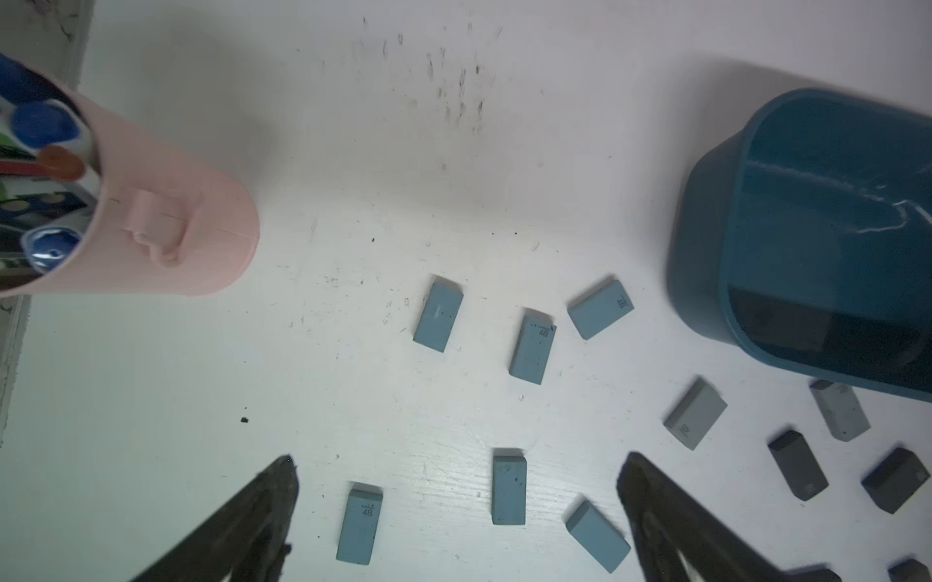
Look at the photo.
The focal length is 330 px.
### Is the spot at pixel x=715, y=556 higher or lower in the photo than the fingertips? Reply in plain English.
The spot at pixel x=715, y=556 is lower in the photo.

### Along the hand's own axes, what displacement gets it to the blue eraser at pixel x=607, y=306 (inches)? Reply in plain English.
The fingertips will meet the blue eraser at pixel x=607, y=306 after a gripper-frame move of 4.4 inches right, 1.5 inches down and 6.1 inches forward.

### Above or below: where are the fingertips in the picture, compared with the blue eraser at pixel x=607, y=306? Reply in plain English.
In the picture, the fingertips are below the blue eraser at pixel x=607, y=306.

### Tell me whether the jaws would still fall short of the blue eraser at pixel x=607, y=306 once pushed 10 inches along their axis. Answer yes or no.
No.

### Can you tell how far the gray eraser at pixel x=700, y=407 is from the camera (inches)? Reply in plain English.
Roughly 10.0 inches from the viewpoint.

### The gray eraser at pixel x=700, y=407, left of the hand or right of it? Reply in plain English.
For the gray eraser at pixel x=700, y=407, it's right.

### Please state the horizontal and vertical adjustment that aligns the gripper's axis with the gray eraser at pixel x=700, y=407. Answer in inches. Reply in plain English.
Move the gripper 7.3 inches right and 4.1 inches down.

